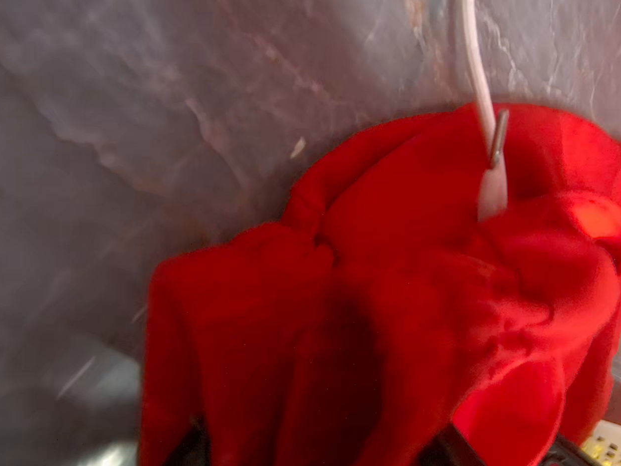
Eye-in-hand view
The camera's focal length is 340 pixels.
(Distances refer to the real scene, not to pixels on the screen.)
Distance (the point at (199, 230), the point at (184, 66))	0.037 m
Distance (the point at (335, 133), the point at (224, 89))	0.038 m
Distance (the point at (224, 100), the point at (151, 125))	0.018 m
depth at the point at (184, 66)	0.077 m
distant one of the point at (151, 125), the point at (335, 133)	The point at (335, 133)
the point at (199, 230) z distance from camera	0.088 m
